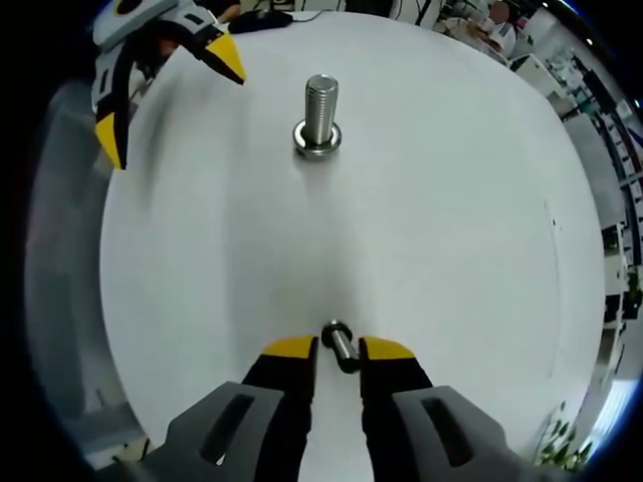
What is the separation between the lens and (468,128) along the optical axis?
18.4cm

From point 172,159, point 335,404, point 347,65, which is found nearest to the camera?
point 335,404

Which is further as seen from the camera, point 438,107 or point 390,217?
point 438,107

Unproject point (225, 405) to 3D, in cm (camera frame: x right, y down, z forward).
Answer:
(-3.2, 4.9, 4.5)

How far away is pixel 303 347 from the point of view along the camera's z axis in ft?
0.29

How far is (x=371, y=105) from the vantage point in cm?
17.2

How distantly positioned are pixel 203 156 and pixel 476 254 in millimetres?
254

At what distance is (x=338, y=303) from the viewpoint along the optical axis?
0.458 ft

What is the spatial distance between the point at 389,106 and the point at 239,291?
21.3 centimetres

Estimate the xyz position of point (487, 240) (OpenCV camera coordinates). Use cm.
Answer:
(14.8, -0.4, 16.0)

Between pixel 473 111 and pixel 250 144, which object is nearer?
pixel 250 144

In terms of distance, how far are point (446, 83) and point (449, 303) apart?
11.20 inches

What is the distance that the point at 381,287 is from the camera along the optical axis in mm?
144

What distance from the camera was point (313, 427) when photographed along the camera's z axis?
4.74 inches

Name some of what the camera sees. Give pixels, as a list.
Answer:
- small bolt (339, 344)

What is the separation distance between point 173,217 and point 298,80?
0.590 feet

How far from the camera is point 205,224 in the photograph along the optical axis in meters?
0.14

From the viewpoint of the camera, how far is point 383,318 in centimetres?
14.0
